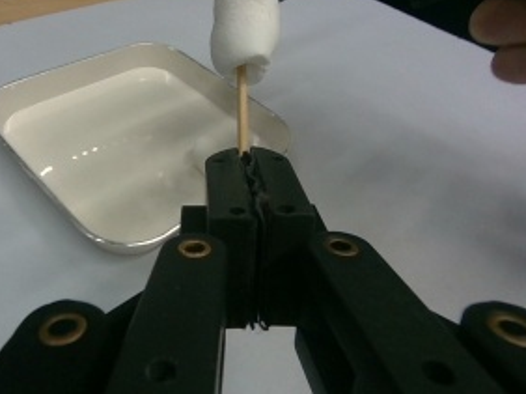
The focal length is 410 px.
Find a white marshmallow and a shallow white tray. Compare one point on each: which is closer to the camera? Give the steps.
White marshmallow: at (245, 34), depth ≈ 14.2 cm
Shallow white tray: at (112, 124), depth ≈ 27.1 cm
Comparison: 14.2 < 27.1
Closer to the camera: white marshmallow
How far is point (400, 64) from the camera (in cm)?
39.4
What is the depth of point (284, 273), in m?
0.079
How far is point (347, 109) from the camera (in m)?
0.326
